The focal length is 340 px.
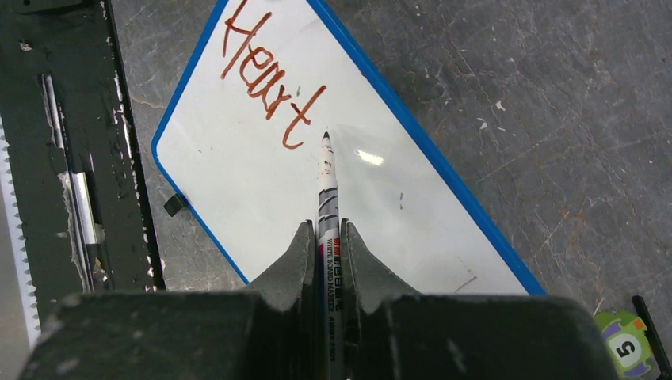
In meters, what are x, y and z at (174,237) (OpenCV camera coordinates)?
(-0.153, 0.045, 0.327)

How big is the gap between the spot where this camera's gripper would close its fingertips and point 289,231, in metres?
0.102

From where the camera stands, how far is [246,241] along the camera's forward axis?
278 mm

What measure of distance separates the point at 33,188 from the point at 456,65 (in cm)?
42.1

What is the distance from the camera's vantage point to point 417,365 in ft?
0.097

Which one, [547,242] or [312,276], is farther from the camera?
[547,242]

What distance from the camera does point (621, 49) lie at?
0.328m

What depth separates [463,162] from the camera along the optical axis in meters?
0.327

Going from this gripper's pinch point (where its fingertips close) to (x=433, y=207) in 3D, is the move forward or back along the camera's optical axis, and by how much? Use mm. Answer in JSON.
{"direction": "forward", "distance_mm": 31}

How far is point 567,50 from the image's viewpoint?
0.328 metres

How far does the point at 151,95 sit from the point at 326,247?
29.9cm

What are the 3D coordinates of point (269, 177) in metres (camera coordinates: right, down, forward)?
(-0.045, -0.009, 0.236)

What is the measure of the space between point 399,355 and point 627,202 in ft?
1.331

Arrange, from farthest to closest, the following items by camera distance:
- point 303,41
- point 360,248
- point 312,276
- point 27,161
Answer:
point 27,161, point 303,41, point 360,248, point 312,276

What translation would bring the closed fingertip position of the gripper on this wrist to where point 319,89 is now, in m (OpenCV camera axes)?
(-0.006, -0.072, 0.037)

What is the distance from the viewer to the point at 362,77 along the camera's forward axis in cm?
17.0

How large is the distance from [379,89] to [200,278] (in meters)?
0.255

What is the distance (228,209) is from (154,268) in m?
0.118

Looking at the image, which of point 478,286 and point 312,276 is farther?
point 478,286

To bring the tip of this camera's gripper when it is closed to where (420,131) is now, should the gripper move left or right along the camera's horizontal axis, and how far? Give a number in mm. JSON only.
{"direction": "right", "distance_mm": 44}

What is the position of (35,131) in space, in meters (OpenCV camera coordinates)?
(-0.285, -0.057, 0.324)

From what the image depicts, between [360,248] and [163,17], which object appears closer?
[360,248]

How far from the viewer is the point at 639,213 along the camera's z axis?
0.327 meters

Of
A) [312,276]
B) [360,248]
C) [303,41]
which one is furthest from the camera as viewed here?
[303,41]

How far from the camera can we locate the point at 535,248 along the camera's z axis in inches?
12.84

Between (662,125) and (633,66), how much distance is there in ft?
0.207

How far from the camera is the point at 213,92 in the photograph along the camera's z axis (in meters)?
0.231
